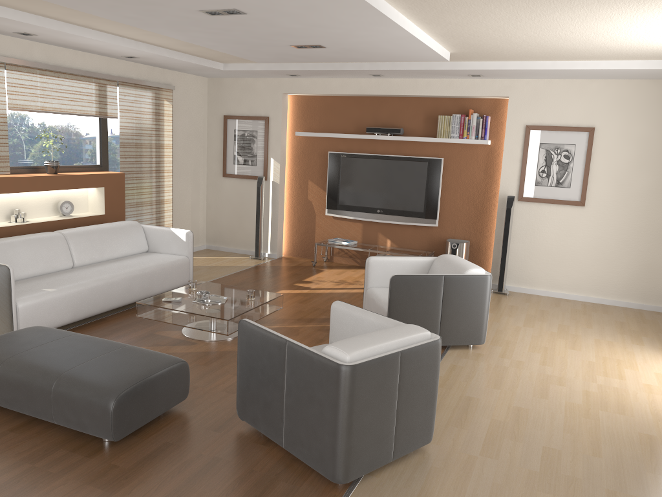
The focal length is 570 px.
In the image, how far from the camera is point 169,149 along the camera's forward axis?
302 inches

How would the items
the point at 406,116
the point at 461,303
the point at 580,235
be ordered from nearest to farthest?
1. the point at 461,303
2. the point at 580,235
3. the point at 406,116

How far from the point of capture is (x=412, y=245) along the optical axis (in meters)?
7.71

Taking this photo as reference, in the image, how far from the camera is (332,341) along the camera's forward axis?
12.4 ft

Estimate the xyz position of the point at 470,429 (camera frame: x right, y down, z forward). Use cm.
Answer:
(85, 110, 350)

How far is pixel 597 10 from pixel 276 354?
295 cm

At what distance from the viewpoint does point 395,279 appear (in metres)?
4.60

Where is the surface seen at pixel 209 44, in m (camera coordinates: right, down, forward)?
(-1.12, -1.88, 5.29)

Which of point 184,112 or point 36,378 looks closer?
point 36,378

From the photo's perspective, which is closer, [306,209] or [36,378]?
[36,378]

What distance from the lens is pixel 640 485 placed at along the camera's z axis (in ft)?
9.79

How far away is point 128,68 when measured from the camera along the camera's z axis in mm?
6859

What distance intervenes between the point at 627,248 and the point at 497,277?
58.0 inches

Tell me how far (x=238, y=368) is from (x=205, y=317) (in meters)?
1.58

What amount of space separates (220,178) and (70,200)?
242cm

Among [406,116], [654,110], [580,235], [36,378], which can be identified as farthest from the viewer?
[406,116]

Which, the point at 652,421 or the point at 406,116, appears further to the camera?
the point at 406,116

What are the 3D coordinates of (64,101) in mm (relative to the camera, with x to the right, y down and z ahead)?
(-2812, -1544, 6046)

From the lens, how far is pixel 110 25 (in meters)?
5.06

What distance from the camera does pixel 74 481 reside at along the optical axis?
2774 mm

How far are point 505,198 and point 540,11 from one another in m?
3.33

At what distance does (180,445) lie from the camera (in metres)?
3.15

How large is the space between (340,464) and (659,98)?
552 centimetres
